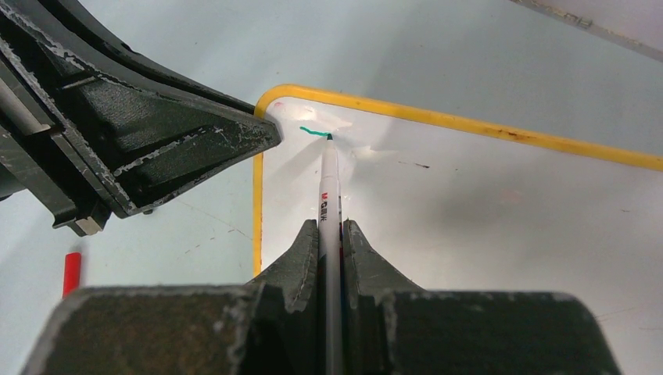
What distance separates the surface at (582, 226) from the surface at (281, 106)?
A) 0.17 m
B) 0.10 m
A
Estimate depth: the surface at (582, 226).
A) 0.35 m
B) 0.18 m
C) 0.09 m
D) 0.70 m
B
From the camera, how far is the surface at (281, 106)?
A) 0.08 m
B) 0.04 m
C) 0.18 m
C
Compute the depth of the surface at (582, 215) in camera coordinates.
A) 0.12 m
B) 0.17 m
B
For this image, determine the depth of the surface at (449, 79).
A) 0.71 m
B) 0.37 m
B
